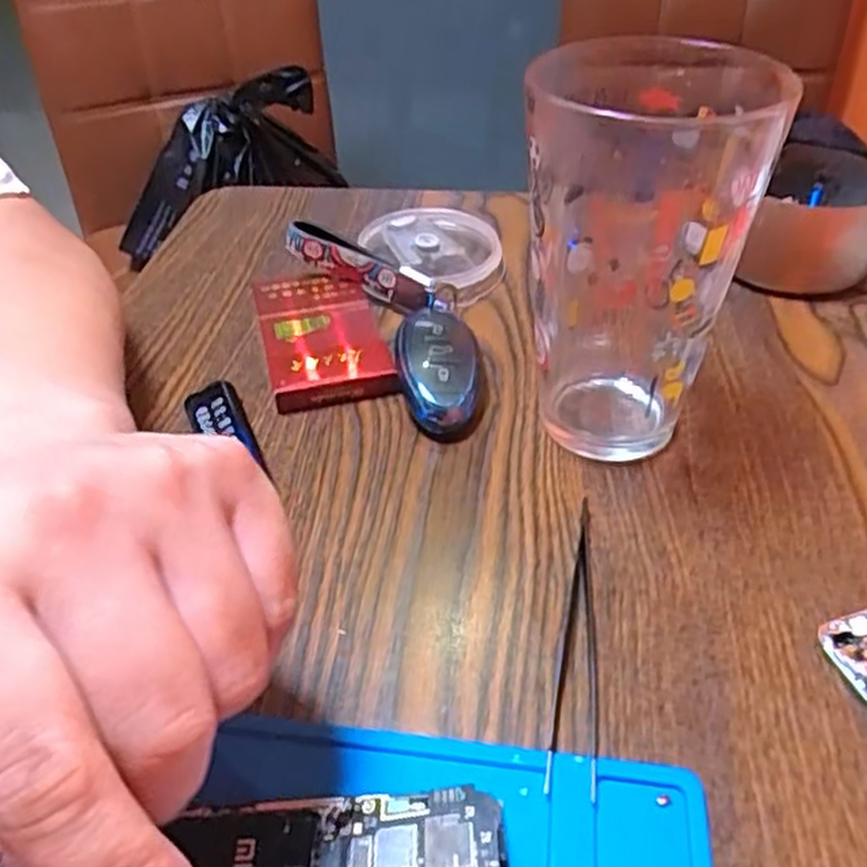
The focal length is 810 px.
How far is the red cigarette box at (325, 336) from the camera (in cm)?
39.6
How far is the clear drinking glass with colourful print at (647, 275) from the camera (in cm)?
31.6
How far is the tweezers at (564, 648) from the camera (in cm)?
27.0
